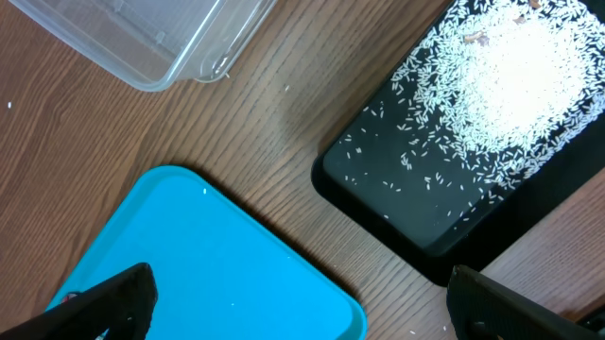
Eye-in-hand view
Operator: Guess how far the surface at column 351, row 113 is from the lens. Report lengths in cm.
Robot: 29.6
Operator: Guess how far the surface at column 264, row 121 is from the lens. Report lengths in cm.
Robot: 30.5
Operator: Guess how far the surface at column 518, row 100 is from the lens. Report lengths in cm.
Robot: 27.7
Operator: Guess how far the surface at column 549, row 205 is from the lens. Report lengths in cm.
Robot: 28.2
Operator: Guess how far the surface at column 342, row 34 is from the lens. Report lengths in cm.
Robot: 27.8
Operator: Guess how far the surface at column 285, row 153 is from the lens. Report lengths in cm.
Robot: 31.3
